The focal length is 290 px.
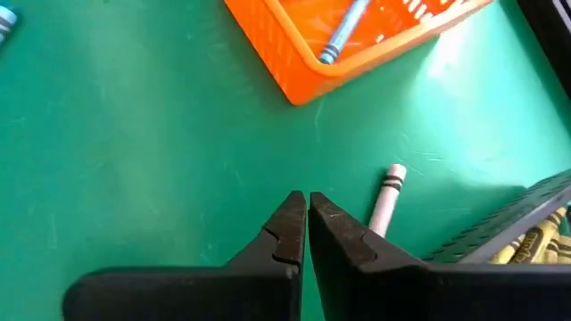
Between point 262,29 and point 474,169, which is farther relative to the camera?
point 474,169

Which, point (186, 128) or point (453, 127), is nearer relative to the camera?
point (186, 128)

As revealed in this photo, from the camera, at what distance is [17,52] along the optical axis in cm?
13.0

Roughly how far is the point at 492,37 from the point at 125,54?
233 millimetres

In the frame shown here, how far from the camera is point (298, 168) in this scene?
0.14 metres

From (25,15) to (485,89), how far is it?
0.26m

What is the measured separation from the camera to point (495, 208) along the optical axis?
0.534 ft

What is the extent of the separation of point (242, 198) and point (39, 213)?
0.266ft

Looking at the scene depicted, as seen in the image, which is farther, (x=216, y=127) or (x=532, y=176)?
(x=532, y=176)

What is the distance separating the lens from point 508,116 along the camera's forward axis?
0.603ft

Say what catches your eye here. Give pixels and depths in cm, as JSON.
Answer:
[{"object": "black basket", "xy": [526, 226], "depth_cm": 9.8}]

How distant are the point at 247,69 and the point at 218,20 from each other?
3.3cm

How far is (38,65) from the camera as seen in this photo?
13.1cm

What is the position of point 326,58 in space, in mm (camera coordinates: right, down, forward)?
(22, -53, 153)

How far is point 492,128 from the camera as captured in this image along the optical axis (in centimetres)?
17.8

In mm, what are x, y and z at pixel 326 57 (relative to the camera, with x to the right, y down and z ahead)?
(22, -54, 153)

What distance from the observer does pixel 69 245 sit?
0.376 feet

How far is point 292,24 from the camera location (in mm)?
98
